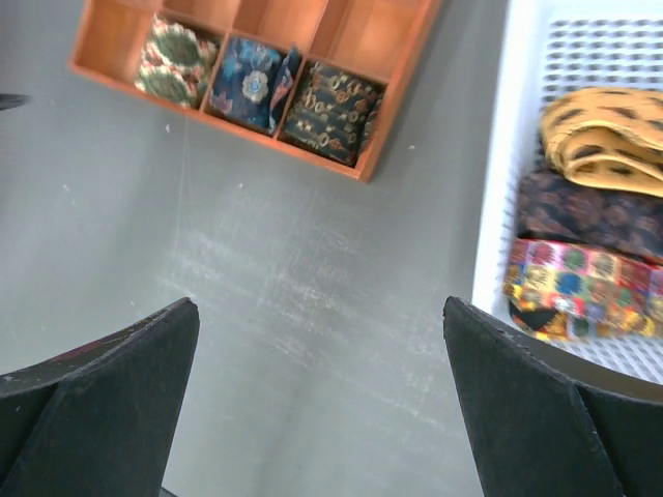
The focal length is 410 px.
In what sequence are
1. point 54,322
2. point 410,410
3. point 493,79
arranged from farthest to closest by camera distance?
point 54,322 > point 410,410 > point 493,79

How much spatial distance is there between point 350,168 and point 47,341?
45.3cm

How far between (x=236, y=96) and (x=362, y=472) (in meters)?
0.399

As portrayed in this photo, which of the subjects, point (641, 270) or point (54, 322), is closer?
point (641, 270)

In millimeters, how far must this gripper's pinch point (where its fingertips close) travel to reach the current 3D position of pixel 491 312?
189

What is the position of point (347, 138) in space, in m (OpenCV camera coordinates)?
(0.014, -0.100, 0.356)

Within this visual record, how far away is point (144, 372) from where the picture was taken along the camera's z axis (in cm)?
10.3

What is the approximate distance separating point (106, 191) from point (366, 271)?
329 millimetres

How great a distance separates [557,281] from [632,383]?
0.264m

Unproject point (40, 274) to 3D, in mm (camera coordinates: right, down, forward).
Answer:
(-373, 29, 515)

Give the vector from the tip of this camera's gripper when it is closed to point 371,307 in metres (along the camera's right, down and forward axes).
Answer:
(0.045, 0.036, 0.268)

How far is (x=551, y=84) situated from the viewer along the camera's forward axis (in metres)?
0.361

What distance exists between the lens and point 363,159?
1.201ft

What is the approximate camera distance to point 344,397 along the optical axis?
42.7 cm

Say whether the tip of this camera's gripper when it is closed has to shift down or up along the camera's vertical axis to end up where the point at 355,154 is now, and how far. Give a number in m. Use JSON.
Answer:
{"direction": "up", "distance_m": 0.107}

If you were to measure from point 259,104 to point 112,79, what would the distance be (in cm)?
19.4

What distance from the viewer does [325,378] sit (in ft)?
1.414

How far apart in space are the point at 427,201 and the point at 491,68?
0.450 feet

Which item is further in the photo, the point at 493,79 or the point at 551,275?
the point at 493,79

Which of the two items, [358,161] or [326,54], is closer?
[358,161]

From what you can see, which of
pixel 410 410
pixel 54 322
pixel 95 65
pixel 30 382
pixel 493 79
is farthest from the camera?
pixel 54 322

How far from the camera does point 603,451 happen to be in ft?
0.212

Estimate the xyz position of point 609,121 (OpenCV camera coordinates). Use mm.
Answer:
(210, -99, 303)

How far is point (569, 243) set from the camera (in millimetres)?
317

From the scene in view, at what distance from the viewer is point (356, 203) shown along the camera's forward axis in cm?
41.6

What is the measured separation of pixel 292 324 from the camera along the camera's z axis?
438 millimetres

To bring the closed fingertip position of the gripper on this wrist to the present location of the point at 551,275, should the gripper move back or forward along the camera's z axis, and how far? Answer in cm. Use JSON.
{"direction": "forward", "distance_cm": 16.7}
